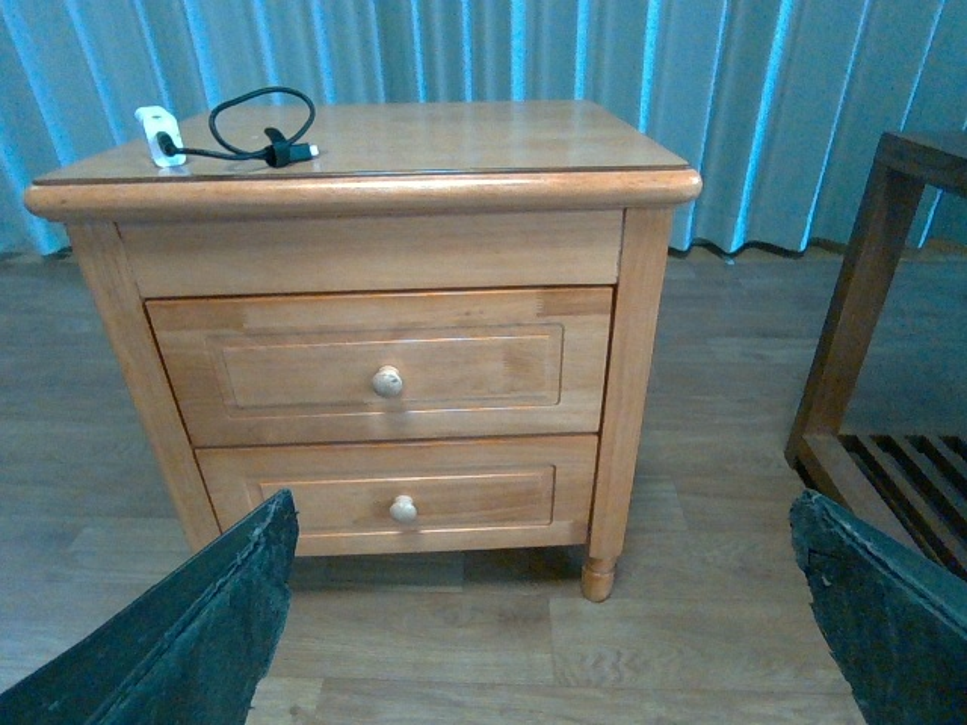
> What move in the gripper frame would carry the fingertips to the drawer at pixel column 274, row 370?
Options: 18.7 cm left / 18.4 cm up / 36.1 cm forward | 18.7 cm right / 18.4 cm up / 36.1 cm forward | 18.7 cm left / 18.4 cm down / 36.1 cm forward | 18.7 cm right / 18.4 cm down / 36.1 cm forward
18.7 cm left / 18.4 cm down / 36.1 cm forward
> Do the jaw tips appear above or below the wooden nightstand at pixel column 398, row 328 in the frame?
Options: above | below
below
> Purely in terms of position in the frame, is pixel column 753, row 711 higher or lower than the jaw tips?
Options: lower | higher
lower
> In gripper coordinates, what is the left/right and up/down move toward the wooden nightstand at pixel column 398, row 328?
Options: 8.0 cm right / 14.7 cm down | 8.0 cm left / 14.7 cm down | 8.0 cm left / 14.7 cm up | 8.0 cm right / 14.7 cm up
8.0 cm left / 14.7 cm down
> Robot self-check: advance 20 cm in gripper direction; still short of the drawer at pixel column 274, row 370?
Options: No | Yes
Yes
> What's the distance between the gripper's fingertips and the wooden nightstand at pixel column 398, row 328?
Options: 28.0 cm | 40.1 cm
40.1 cm
